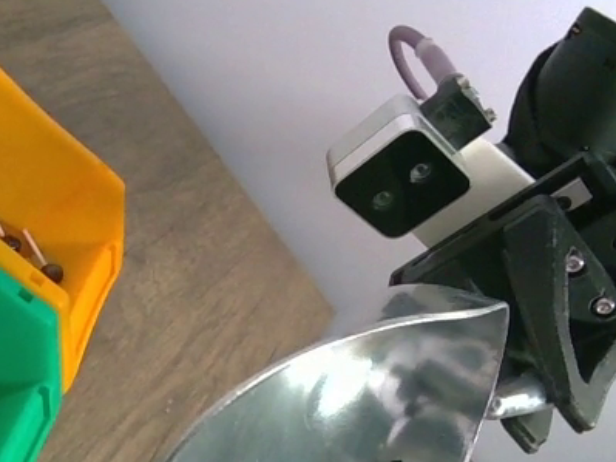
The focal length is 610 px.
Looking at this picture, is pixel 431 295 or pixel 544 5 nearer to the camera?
pixel 431 295

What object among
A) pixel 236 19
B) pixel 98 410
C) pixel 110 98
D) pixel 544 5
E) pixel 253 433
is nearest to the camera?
pixel 253 433

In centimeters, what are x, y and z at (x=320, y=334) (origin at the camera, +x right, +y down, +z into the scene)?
(1.3, 11.6, 67.4)

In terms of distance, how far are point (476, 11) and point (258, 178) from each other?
12.03 inches

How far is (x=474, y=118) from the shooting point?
22.9 centimetres

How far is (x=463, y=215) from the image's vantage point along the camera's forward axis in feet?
0.824

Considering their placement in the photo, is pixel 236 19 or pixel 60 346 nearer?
pixel 60 346

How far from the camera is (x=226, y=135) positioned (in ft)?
2.463

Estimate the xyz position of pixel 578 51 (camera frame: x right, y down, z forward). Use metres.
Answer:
(0.119, -0.079, 0.279)

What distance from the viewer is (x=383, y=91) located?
0.698 metres

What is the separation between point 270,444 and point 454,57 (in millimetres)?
627

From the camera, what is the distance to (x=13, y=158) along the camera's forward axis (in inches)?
13.94

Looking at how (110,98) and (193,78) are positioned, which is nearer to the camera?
(110,98)

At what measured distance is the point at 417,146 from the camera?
22.1 cm

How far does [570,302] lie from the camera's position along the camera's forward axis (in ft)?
0.735

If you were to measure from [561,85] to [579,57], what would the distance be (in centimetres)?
1.3

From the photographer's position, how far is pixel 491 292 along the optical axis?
0.788 ft

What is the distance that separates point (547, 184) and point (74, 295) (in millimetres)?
252

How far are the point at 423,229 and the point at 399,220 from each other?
17mm

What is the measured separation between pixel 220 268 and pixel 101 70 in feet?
0.731

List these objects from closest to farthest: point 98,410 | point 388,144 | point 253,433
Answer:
1. point 253,433
2. point 388,144
3. point 98,410

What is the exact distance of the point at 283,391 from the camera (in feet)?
0.365

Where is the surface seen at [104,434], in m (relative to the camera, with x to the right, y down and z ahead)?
(-0.124, 0.124, 0.352)
